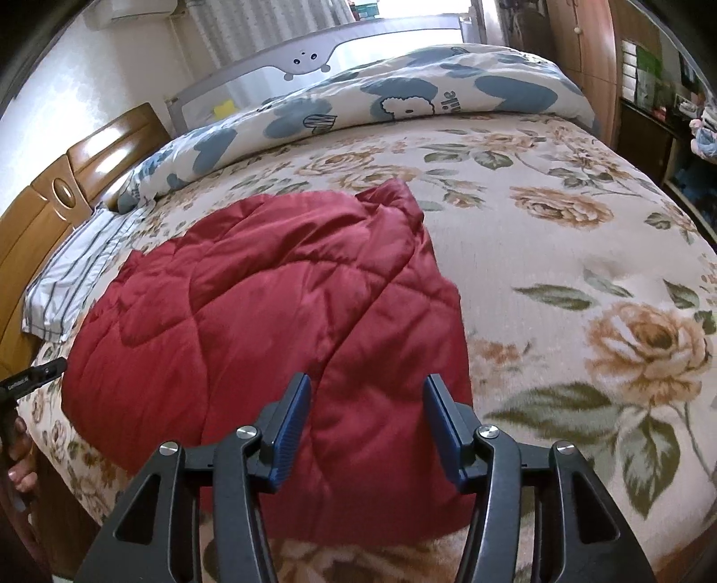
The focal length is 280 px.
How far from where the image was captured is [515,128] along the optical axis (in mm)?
506

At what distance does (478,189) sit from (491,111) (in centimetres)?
53.4

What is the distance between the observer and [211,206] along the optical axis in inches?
22.54

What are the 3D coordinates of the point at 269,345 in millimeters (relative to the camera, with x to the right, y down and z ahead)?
(-52, 21, 145)

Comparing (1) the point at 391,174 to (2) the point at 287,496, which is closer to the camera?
(2) the point at 287,496

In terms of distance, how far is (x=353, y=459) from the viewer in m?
0.11

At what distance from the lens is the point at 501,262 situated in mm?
262

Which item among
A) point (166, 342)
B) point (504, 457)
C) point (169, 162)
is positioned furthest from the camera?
point (169, 162)

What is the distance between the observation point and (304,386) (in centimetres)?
11.1

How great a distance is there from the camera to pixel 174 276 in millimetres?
210

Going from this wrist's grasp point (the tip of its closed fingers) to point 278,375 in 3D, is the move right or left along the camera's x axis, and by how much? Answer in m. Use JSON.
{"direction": "left", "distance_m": 0.045}

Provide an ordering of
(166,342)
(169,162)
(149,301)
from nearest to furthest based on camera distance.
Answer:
(166,342)
(149,301)
(169,162)

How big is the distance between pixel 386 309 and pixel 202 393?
116 mm

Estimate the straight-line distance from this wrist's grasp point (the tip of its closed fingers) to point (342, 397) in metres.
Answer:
0.01

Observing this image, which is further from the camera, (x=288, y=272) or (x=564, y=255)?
(x=564, y=255)

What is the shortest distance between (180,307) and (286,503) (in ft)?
0.50

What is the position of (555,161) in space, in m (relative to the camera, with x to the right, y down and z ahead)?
(0.373, -0.285, 0.384)

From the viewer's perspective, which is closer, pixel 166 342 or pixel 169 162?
pixel 166 342

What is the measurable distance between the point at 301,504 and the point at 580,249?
0.35m

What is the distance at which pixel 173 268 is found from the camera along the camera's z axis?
0.724ft

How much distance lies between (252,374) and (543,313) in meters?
0.23

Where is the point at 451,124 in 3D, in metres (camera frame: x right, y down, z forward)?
(0.228, -0.475, 0.575)

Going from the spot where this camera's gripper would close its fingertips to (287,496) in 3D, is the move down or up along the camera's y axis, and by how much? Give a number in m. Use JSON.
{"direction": "down", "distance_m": 0.053}

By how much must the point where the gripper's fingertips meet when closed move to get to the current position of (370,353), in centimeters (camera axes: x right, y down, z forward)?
(0.2, -1.3, 1.2)

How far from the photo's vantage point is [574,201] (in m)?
0.30

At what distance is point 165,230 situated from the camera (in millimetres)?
581
